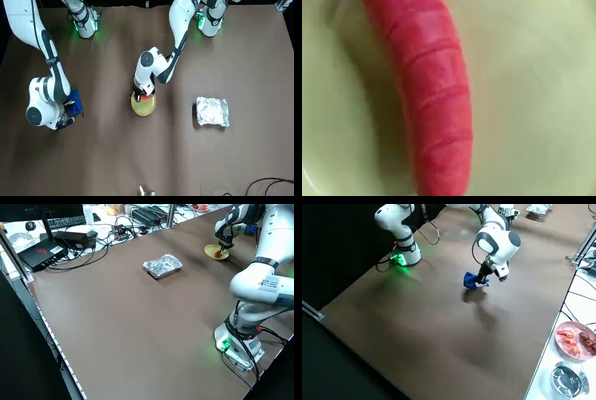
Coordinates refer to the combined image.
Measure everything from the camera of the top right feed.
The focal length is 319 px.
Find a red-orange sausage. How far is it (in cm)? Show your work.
Pixel: (423, 81)
Edge pixels: (398, 86), (465, 67)
Span in the image = √((465 - 398)² + (86 - 67)²) = 70 px
Physical span ≈ 2.6 cm
Depth = focal length × physical span / span in the image = 319 × 2.6 / 70 = 11.8 cm
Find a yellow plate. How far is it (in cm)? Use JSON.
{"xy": [591, 106], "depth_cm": 15.0}
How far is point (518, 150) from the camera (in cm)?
15.7
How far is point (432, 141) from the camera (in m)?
0.12
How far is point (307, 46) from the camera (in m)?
0.13
